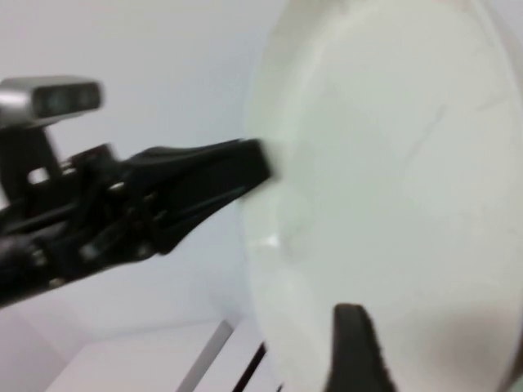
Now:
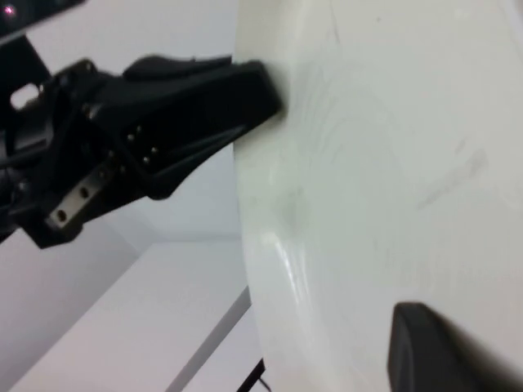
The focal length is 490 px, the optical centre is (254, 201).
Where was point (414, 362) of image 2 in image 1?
on the gripper
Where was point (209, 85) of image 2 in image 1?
moved
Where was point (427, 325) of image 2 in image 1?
on the gripper
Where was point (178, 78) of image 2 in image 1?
moved
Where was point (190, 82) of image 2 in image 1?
moved
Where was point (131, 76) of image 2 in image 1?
moved
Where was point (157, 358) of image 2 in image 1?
out of view
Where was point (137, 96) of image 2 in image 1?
moved
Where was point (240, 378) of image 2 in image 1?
out of view
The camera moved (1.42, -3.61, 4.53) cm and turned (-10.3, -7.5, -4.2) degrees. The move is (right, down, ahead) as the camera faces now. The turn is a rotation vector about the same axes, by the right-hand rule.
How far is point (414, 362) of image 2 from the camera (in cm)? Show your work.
In image 1: it moves with the camera, so can't triangulate
Depth by eye ≈ 8.8 cm
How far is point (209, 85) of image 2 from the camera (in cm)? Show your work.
In image 1: it moved, so can't triangulate
Depth by eye ≈ 19.9 cm
